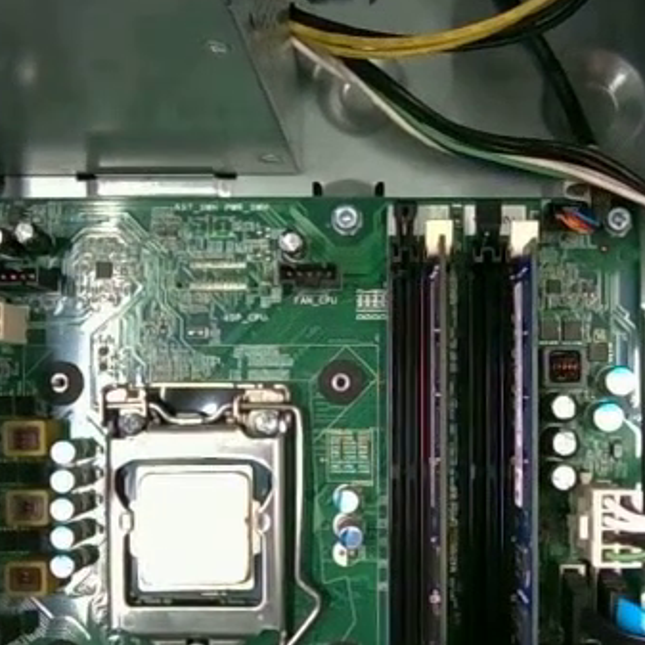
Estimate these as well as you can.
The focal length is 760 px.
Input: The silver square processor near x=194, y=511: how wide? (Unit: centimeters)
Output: roughly 3.2 centimeters
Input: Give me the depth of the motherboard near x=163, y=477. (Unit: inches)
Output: roughly 7.8 inches
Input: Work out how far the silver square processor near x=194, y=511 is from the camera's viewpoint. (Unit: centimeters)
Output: roughly 19.7 centimeters
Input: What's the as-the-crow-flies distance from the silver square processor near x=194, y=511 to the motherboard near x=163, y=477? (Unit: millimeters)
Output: roughly 12 millimeters
